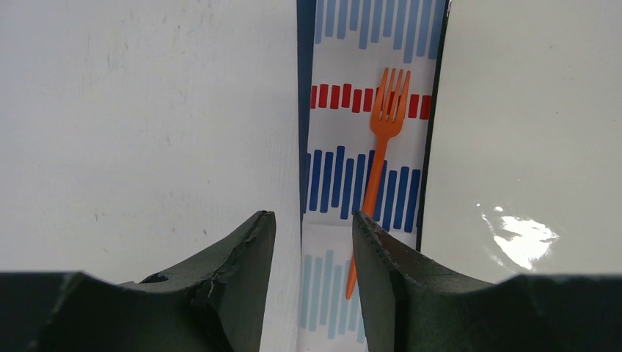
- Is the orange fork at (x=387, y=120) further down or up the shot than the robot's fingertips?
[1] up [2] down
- [1]
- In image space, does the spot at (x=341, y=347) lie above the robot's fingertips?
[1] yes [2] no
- [2]
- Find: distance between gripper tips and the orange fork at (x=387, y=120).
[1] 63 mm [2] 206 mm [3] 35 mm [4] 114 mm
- [4]
